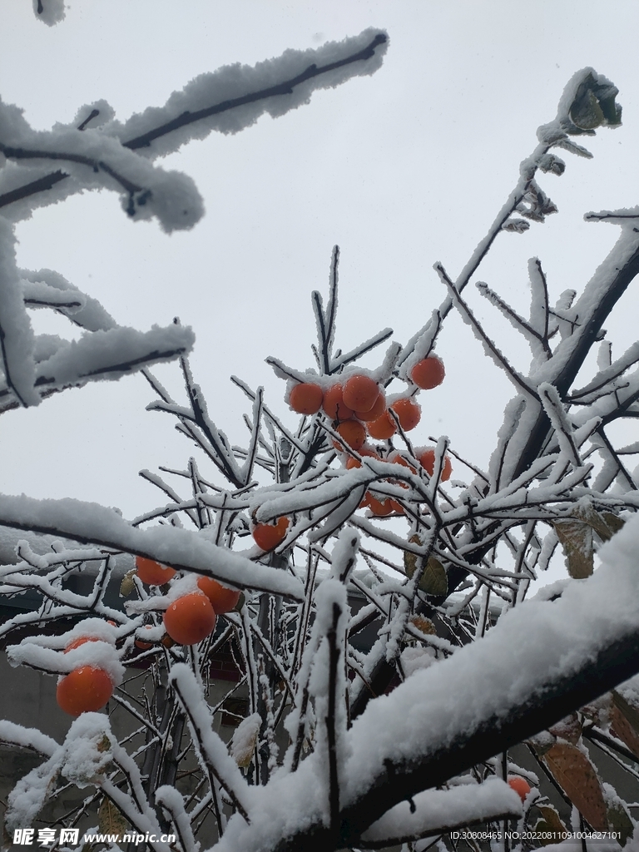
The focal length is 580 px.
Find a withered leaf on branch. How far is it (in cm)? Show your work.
Pixel: (578, 782)
Edge pixels: (557, 743), (606, 829)
Size in pixels = √((606 - 557)² + (829 - 743)²) = 99 px
Actual size ≈ 10.8 cm
Depth = focal length × actual size / size in pixels = 580 × 10.8 / 99 = 63.3 cm
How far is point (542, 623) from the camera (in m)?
0.397
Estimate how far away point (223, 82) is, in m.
0.363
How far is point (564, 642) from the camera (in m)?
0.384
